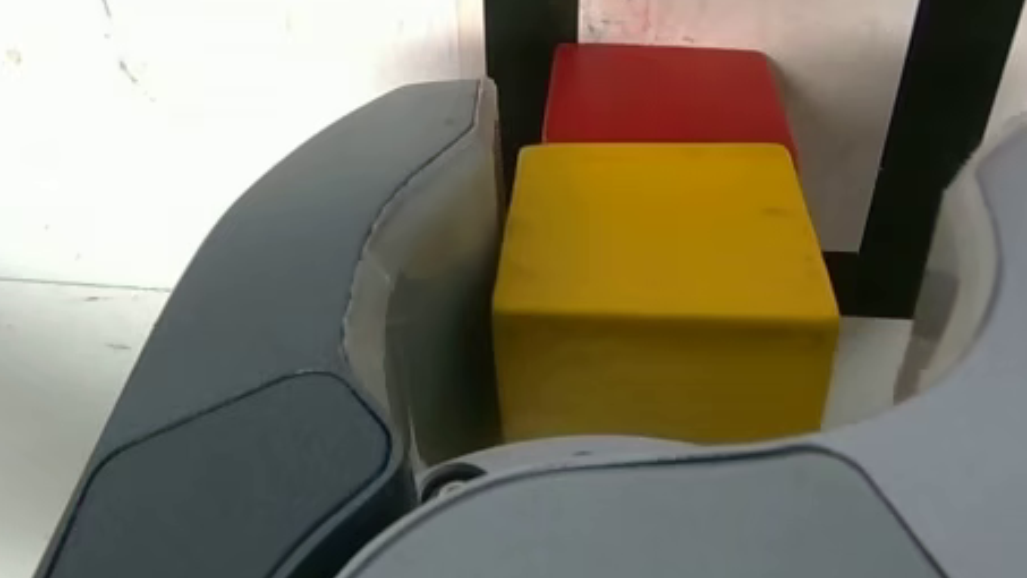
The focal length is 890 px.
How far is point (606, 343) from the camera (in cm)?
10.7
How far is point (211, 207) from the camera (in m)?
0.205
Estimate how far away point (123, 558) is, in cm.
6.2
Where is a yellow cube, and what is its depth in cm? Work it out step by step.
Position in the image: (663, 293)
Endpoints: (495, 292), (830, 292)
Size in the image = 830 - 495 = 335 px
Physical size ~ 4.0 cm
Distance from the camera = focal length * physical size / size in the image = 890 * 4.0 / 335 = 10.6 cm
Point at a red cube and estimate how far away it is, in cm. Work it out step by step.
Position in the image: (613, 91)
Endpoints: (551, 88), (781, 107)
Size in the image = sqrt((781 - 551)**2 + (107 - 88)**2) = 231 px
Physical size ~ 4.0 cm
Distance from the camera = focal length * physical size / size in the image = 890 * 4.0 / 231 = 15.4 cm
